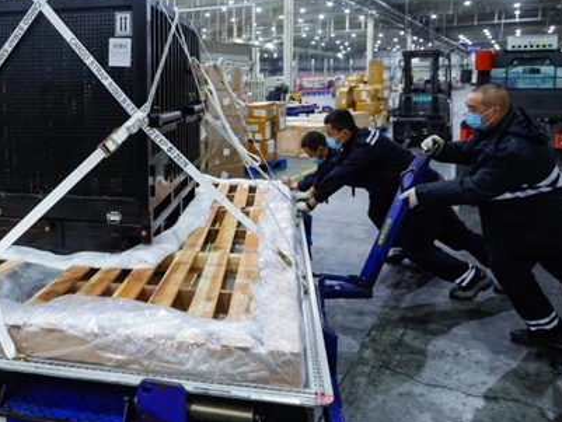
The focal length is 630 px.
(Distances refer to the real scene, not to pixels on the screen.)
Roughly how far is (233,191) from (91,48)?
7.91 ft

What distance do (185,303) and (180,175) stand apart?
1055 millimetres

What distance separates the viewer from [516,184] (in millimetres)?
3773

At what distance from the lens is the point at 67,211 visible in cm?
258

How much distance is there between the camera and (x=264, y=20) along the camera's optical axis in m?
34.3

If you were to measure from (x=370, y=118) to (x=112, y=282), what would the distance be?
14295mm

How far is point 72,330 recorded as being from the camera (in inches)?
80.3

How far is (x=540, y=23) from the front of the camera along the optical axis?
1536 inches

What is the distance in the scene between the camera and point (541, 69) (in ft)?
28.8

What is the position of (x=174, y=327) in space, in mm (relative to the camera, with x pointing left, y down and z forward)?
(354, 386, 2062)

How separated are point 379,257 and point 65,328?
2.59 meters

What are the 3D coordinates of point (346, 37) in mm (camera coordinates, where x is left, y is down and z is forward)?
(-4533, -12359, 45852)

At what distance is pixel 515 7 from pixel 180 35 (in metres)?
34.0

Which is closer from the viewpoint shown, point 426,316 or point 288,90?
point 426,316

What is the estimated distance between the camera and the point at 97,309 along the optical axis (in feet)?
7.11

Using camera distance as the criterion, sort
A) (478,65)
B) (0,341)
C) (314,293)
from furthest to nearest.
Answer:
(478,65) → (314,293) → (0,341)

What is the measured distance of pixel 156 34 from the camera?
2636 mm

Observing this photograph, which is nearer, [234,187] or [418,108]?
[234,187]

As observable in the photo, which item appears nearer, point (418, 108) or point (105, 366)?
point (105, 366)

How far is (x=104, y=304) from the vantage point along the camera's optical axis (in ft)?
7.25

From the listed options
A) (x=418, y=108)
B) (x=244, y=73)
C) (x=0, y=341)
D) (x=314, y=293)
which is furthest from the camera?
(x=418, y=108)

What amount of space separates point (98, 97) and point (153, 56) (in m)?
0.30

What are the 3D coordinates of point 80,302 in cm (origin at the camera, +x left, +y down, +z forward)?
(73, 34, 224)
